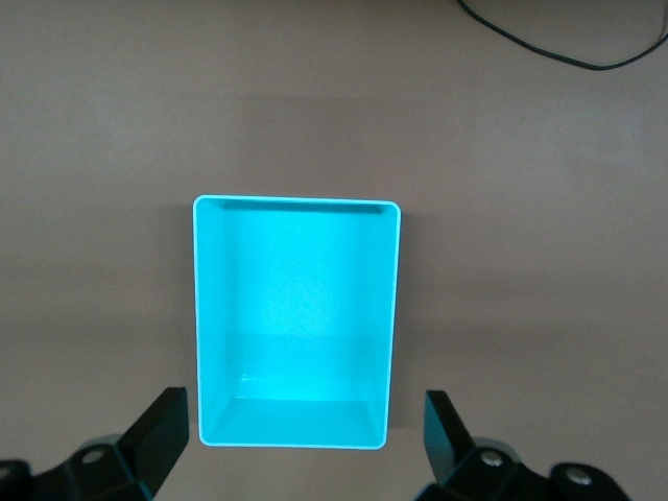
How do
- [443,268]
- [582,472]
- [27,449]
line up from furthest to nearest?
[27,449] > [443,268] > [582,472]

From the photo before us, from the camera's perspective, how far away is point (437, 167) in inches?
21.79

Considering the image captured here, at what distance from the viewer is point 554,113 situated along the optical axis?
0.54 metres

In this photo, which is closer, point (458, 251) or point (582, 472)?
point (582, 472)

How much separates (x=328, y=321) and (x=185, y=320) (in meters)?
0.21

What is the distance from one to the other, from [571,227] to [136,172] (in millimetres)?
612

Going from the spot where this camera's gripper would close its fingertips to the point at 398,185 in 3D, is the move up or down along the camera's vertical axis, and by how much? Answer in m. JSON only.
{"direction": "up", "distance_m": 0.152}

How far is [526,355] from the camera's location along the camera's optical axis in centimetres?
59.8

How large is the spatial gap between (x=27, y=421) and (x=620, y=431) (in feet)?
2.98

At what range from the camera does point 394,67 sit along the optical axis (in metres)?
0.53

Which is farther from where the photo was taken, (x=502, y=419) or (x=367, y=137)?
(x=502, y=419)

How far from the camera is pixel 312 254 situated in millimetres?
570

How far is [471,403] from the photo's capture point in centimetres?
61.0

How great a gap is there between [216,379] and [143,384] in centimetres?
14.7

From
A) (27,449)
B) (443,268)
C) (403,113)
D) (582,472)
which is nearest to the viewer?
(582,472)

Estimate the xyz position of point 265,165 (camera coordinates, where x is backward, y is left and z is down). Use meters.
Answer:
(-0.550, 0.097, -0.118)

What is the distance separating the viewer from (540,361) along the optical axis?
60.1 cm

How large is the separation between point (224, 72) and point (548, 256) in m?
0.51

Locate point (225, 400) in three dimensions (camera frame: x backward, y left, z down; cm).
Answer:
(-57.5, 15.8, 21.2)

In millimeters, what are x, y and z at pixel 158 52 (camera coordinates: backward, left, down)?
(-525, 234, -261)

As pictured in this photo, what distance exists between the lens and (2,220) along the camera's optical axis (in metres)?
0.56

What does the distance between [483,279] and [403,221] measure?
0.473ft

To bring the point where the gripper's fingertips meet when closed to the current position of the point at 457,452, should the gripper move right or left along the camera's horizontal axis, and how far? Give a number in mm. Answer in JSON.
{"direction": "right", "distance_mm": 45}

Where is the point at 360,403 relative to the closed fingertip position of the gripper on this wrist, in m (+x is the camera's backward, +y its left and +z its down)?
(-0.432, -0.046, 0.164)

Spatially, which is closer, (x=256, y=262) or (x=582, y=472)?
(x=582, y=472)

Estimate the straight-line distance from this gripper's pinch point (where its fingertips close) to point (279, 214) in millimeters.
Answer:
418

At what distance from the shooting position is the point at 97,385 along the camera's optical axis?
0.60 meters
